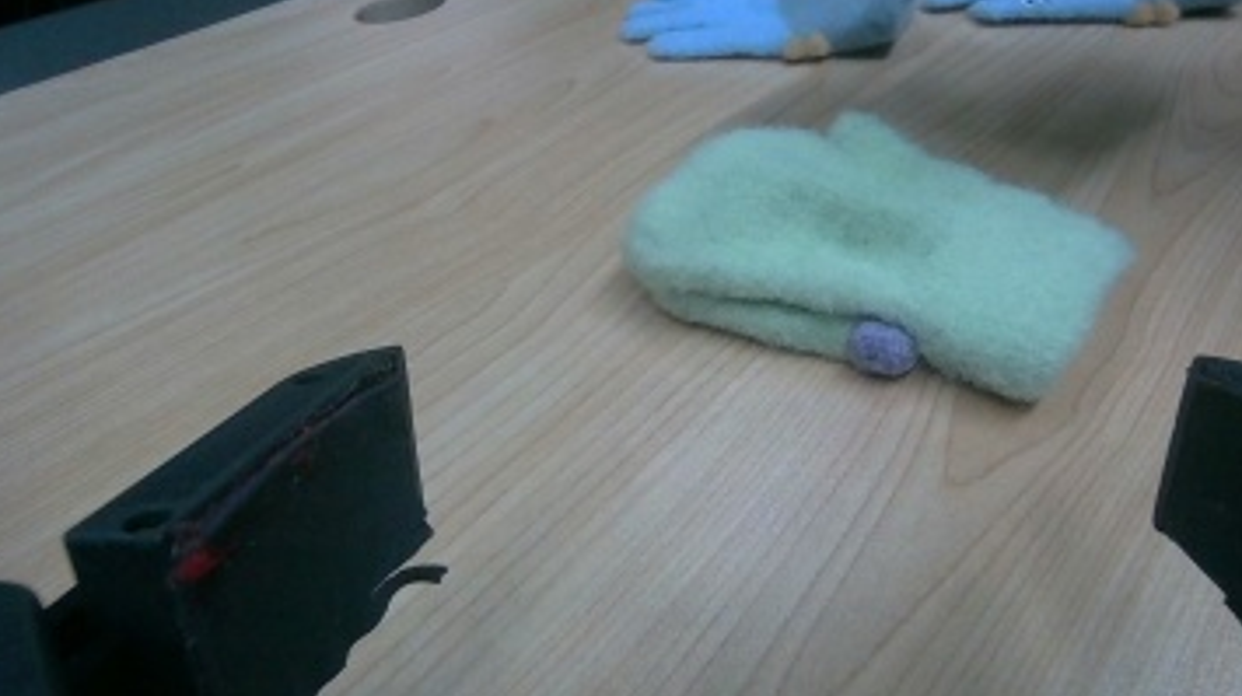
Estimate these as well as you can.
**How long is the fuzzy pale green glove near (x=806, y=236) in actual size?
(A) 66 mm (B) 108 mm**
(B) 108 mm

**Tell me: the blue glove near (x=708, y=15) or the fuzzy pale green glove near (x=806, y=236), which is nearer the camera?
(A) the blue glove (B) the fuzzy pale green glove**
(B) the fuzzy pale green glove

